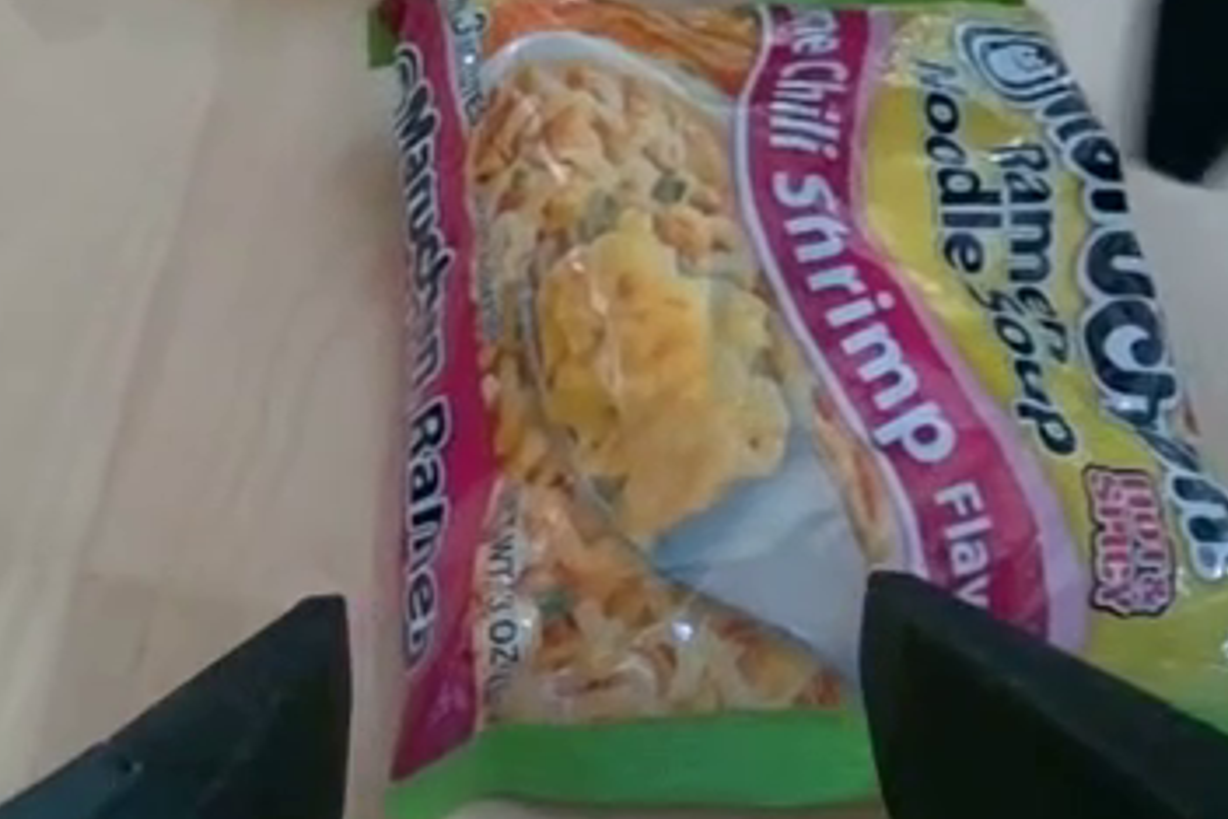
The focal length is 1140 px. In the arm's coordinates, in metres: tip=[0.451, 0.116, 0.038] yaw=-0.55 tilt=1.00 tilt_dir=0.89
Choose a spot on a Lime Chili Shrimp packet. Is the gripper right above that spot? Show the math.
Lime Chili Shrimp packet: pixel (792, 365)
Spot straight below the gripper: (502, 782)
Offset right in the image ≈ 0.028 m
Offset up in the image ≈ 0.042 m
Image right, in the arm's axes = (cos(yaw), sin(yaw)) = (cos(-0.55), sin(-0.55)) = (0.853, -0.523)
Image up, in the arm's axes = (-sin(yaw), cos(yaw)) = (0.523, 0.853)
Move = offset right × image right + offset up × image up = 0.028 × (0.853, -0.523) + 0.042 × (0.523, 0.853) = (0.046, 0.021) m
Goal = tip + move = (0.451, 0.116) + (0.046, 0.021) = (0.497, 0.137) m
Length of the move = √(0.046² + 0.021²) = 0.051 m
Lined up (within 0.02 m)? 0.051 ≥ 0.02, so no
